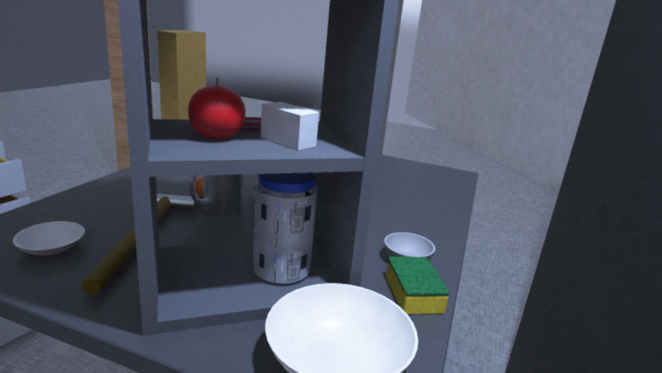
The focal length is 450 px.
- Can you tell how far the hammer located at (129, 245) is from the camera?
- 67.7 cm.
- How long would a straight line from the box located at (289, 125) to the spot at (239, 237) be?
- 30.6 cm.
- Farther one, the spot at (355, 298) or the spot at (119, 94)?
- The spot at (119, 94).
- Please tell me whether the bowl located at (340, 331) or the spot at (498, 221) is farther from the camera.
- The spot at (498, 221).
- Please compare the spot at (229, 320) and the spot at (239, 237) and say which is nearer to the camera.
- The spot at (229, 320).
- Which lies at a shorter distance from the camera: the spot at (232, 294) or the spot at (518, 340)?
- The spot at (232, 294).
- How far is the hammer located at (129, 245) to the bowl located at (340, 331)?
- 35.0 cm.
